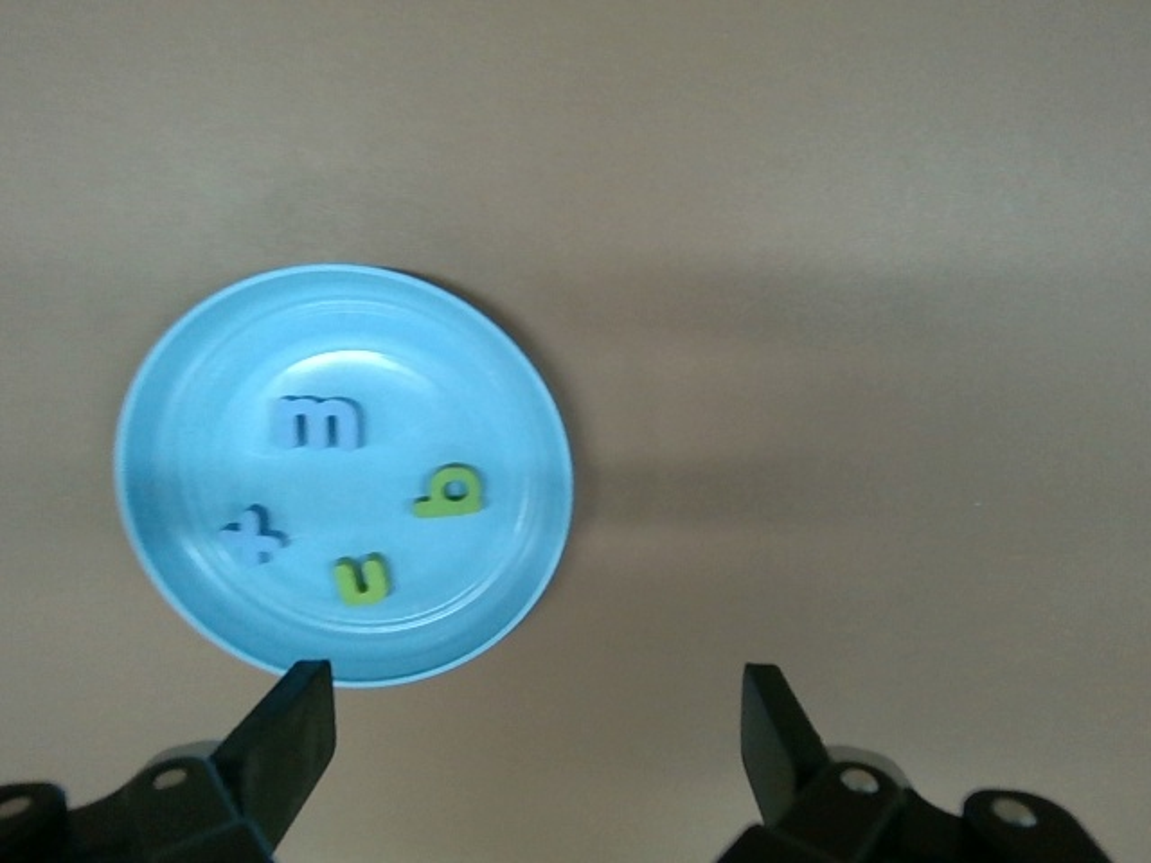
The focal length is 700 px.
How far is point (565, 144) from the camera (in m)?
0.30
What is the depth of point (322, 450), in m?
0.33
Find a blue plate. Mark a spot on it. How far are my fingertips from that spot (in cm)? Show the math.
Where the fingertips would meet: pixel (537, 702), depth ≈ 16.4 cm
Blue plate: pixel (346, 459), depth ≈ 32.9 cm
Forward = object depth - fingertip depth = 32.9 - 16.4 = 16.5 cm
Right of the fingertips ≈ -10.1 cm
Down from the fingertips ≈ -5.3 cm
Distance = √(forward² + right² + down²) = √(16.5² + (-10.1)² + (-5.3)²) = 20.1 cm
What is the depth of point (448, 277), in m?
0.32
